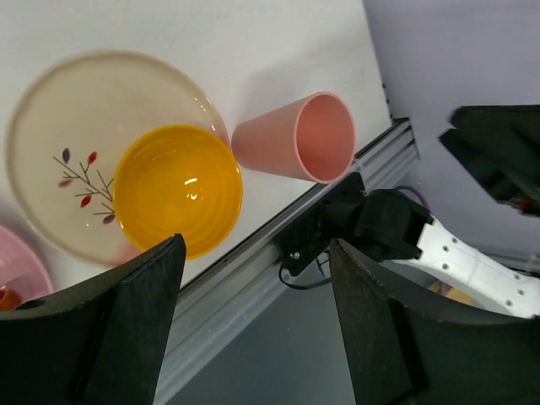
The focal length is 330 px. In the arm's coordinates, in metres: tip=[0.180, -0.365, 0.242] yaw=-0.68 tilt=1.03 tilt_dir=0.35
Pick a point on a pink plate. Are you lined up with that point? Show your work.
Pink plate: at (23, 273)
Spot straight below the gripper: (128, 215)
Error right in the image: about -0.074 m
Error up in the image: about -0.047 m
Image right, in the arm's axes = (cos(yaw), sin(yaw)) = (cos(-0.68), sin(-0.68)) = (0.778, -0.629)
Image up, in the arm's axes = (-sin(yaw), cos(yaw)) = (0.629, 0.778)
Move = error right * image right + error up * image up = -0.074 * (0.778, -0.629) + (-0.047) * (0.629, 0.778) = (-0.087, 0.010) m
Target = tip + move = (0.180, -0.365) + (-0.087, 0.010) = (0.093, -0.355) m
Distance to move = sqrt((-0.087)^2 + 0.010^2) = 0.088 m
Lined up (within 0.02 m)? 0.088 >= 0.02, so no
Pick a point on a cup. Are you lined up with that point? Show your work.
Cup: at (305, 139)
Spot straight below the gripper: (128, 215)
Error right in the image: about 0.189 m
Error up in the image: about 0.082 m
Image right, in the arm's axes = (cos(yaw), sin(yaw)) = (cos(-0.68), sin(-0.68)) = (0.778, -0.629)
Image up, in the arm's axes = (-sin(yaw), cos(yaw)) = (0.629, 0.778)
Move = error right * image right + error up * image up = 0.189 * (0.778, -0.629) + 0.082 * (0.629, 0.778) = (0.199, -0.055) m
Target = tip + move = (0.180, -0.365) + (0.199, -0.055) = (0.379, -0.420) m
Distance to move = sqrt(0.199^2 + (-0.055)^2) = 0.206 m
Lined up (within 0.02 m)? 0.206 >= 0.02, so no
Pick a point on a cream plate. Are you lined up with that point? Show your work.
Cream plate: at (73, 126)
Spot straight below the gripper: (128, 215)
Error right in the image: about -0.035 m
Error up in the image: about 0.080 m
Image right, in the arm's axes = (cos(yaw), sin(yaw)) = (cos(-0.68), sin(-0.68)) = (0.778, -0.629)
Image up, in the arm's axes = (-sin(yaw), cos(yaw)) = (0.629, 0.778)
Move = error right * image right + error up * image up = -0.035 * (0.778, -0.629) + 0.080 * (0.629, 0.778) = (0.023, 0.084) m
Target = tip + move = (0.180, -0.365) + (0.023, 0.084) = (0.203, -0.281) m
Distance to move = sqrt(0.023^2 + 0.084^2) = 0.087 m
Lined up (within 0.02 m)? 0.087 >= 0.02, so no
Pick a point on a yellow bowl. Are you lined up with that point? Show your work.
Yellow bowl: at (177, 180)
Spot straight below the gripper: (128, 215)
Error right in the image: about 0.054 m
Error up in the image: about 0.032 m
Image right, in the arm's axes = (cos(yaw), sin(yaw)) = (cos(-0.68), sin(-0.68)) = (0.778, -0.629)
Image up, in the arm's axes = (-sin(yaw), cos(yaw)) = (0.629, 0.778)
Move = error right * image right + error up * image up = 0.054 * (0.778, -0.629) + 0.032 * (0.629, 0.778) = (0.062, -0.009) m
Target = tip + move = (0.180, -0.365) + (0.062, -0.009) = (0.242, -0.374) m
Distance to move = sqrt(0.062^2 + (-0.009)^2) = 0.063 m
Lined up (within 0.02 m)? 0.063 >= 0.02, so no
